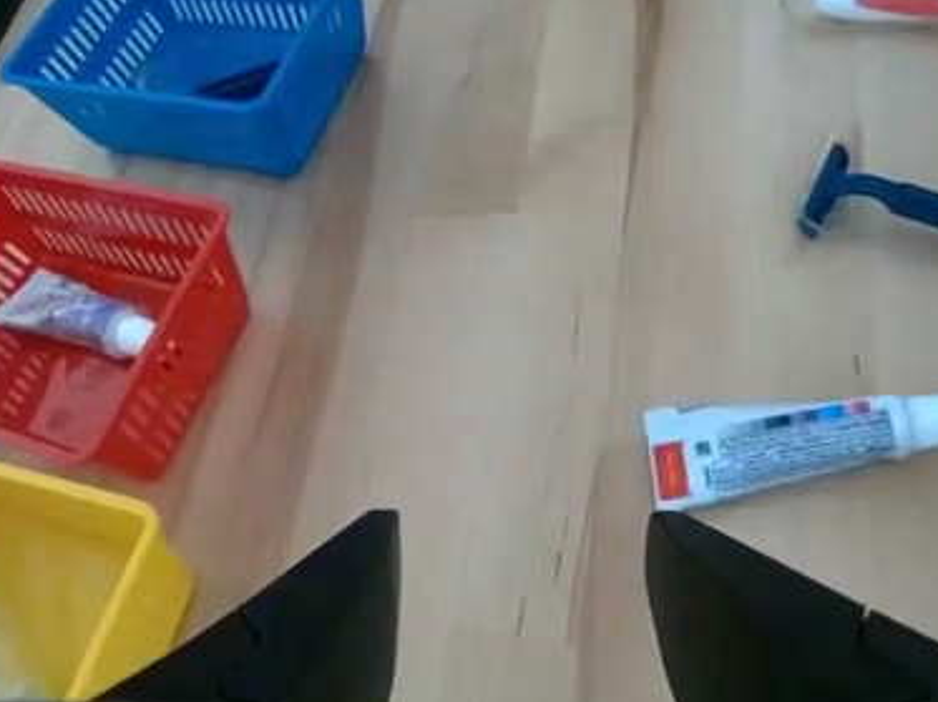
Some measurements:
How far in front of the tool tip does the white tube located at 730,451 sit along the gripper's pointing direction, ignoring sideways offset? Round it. 15 cm
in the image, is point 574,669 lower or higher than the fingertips lower
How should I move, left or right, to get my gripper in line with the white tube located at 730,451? right
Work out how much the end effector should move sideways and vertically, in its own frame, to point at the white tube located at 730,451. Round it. right by 8 cm, then down by 5 cm
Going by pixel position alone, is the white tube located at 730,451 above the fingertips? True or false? true
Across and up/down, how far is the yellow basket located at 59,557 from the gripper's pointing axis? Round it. left by 17 cm, then down by 11 cm
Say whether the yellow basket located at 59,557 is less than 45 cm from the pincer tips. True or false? true
